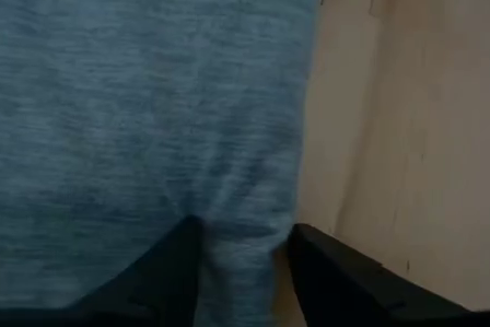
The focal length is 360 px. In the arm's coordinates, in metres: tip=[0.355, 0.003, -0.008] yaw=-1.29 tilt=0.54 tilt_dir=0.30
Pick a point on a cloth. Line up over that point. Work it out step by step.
Cloth: at (240, 252)
Where the gripper would land: (253, 241)
Error right in the picture ~ -0.004 m
Error up in the picture ~ -0.003 m
Picture right, in the arm's axes = (cos(yaw), sin(yaw)) = (cos(-1.29), sin(-1.29)) = (0.277, -0.961)
Picture up, in the arm's axes = (-sin(yaw), cos(yaw)) = (0.961, 0.277)
Move = error right * picture right + error up * picture up = -0.004 * (0.277, -0.961) + (-0.003) * (0.961, 0.277) = (-0.004, 0.003) m
Target = tip + move = (0.355, 0.003) + (-0.004, 0.003) = (0.351, 0.006) m
Length of the move = sqrt((-0.004)**2 + 0.003**2) = 0.005 m
Lined up to begin with (within 0.02 m)? 0.005 < 0.02, so yes
